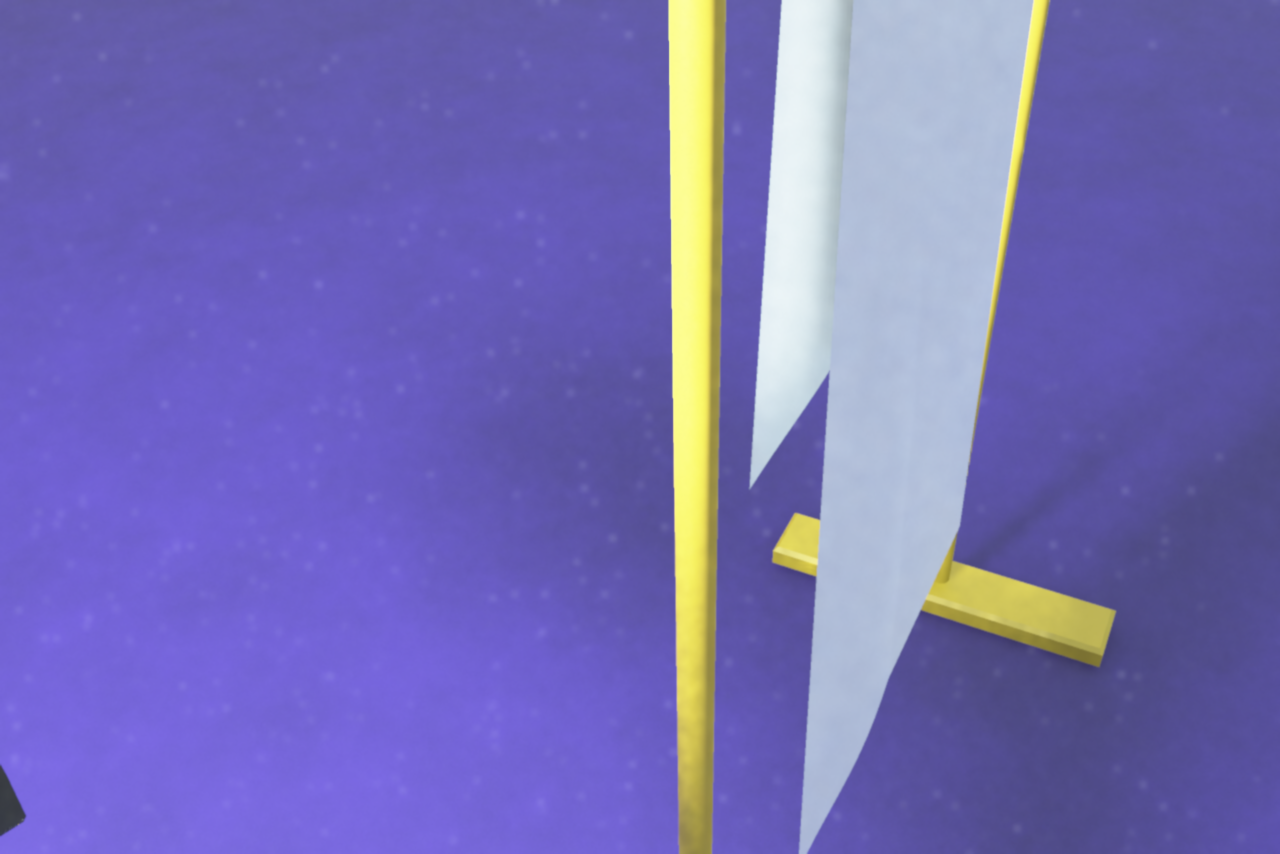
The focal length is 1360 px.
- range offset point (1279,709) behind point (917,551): 4.9 in
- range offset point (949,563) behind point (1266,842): 3.5 in
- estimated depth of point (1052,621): 24.8 in
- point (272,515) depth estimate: 28.2 in
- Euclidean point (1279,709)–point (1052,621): 4.0 in
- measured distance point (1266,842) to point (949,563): 6.9 in
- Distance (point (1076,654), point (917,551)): 7.4 in
